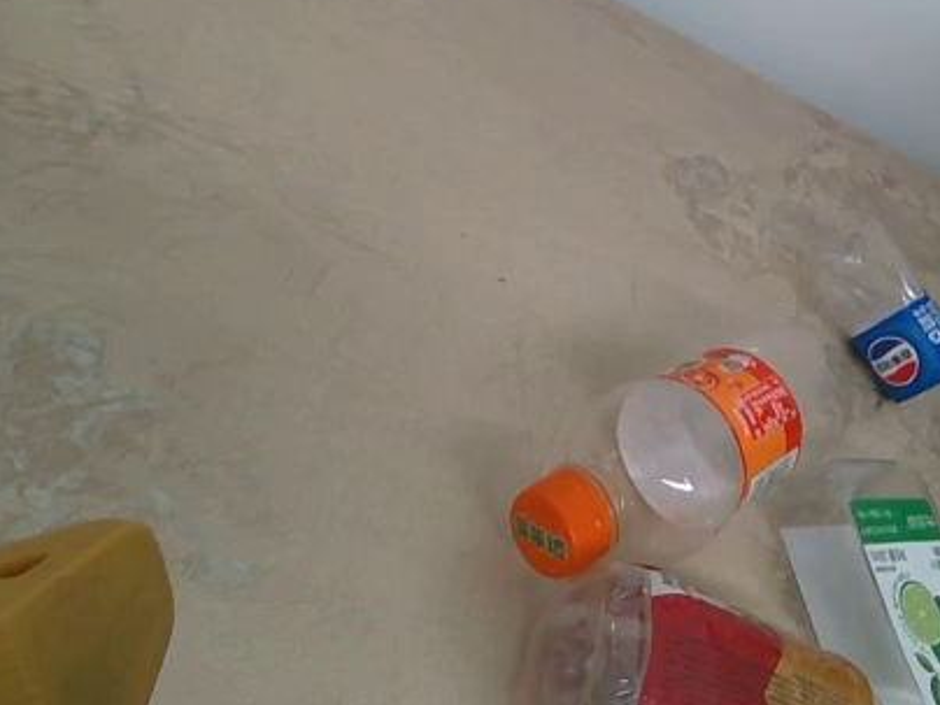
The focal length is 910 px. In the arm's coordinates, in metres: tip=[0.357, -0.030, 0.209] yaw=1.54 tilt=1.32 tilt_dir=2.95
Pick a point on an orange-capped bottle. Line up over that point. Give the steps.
Orange-capped bottle: at (680, 459)
Going straight down, the gripper lands: below the picture
Error right in the picture ≈ 0.119 m
Error up in the picture ≈ 0.125 m
Picture right, in the arm's axes = (cos(yaw), sin(yaw)) = (cos(1.54), sin(1.54)) = (0.031, 1.000)
Picture up, in the arm's axes = (-sin(yaw), cos(yaw)) = (-1.000, 0.031)
Move = error right × picture right + error up × picture up = 0.119 × (0.031, 1.000) + 0.125 × (-1.000, 0.031) = (-0.121, 0.123) m
New position = tip + move = (0.357, -0.030) + (-0.121, 0.123) = (0.236, 0.093) m
Distance to move = √((-0.121)² + 0.123²) = 0.173 m
Lined up before the move (within 0.02 m)? 0.173 ≥ 0.02, so no
